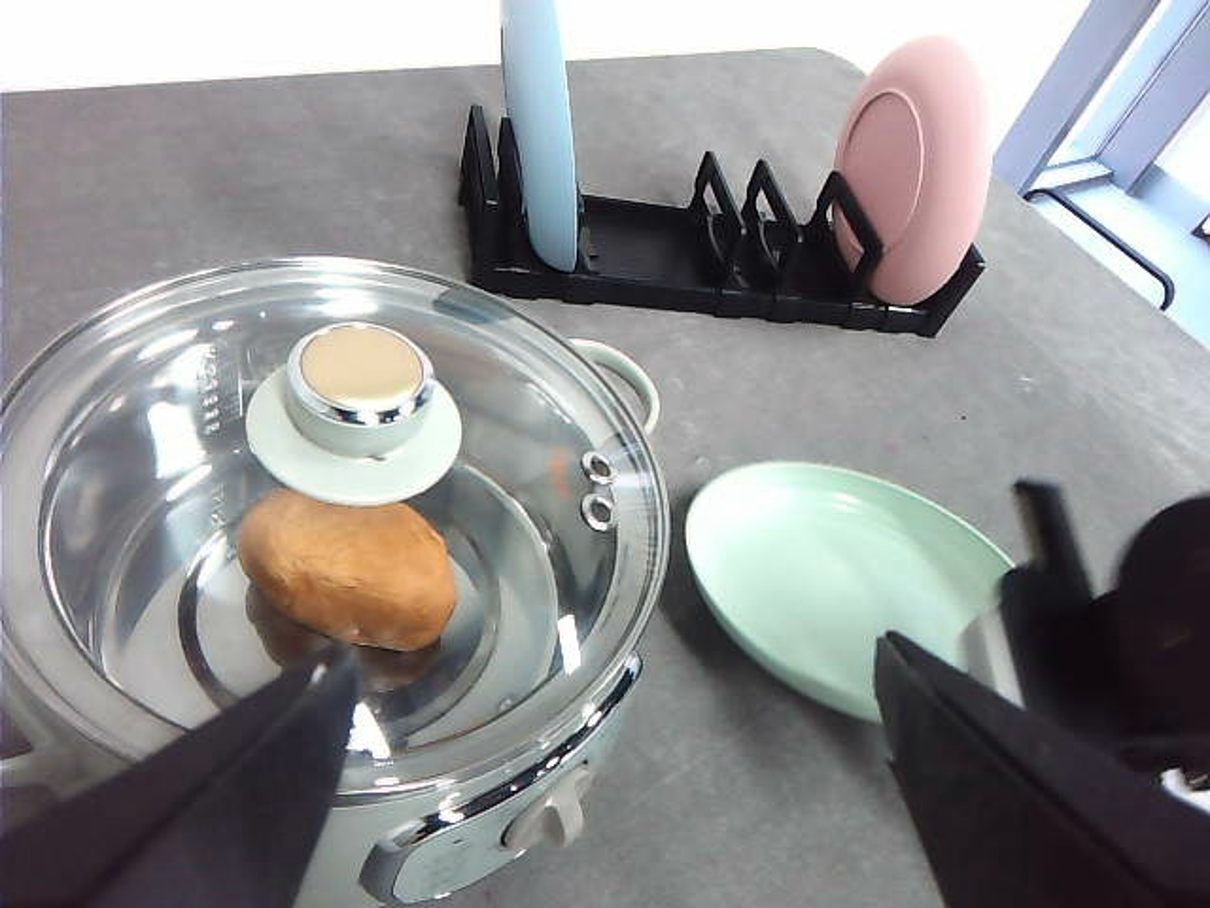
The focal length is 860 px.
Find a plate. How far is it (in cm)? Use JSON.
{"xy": [817, 558], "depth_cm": 54.4}
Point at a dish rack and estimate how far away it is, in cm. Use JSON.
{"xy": [711, 256], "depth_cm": 70.1}
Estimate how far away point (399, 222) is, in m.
0.657
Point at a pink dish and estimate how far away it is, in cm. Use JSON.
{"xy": [914, 152], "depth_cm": 63.6}
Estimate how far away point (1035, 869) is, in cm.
8.6
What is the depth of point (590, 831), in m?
0.401
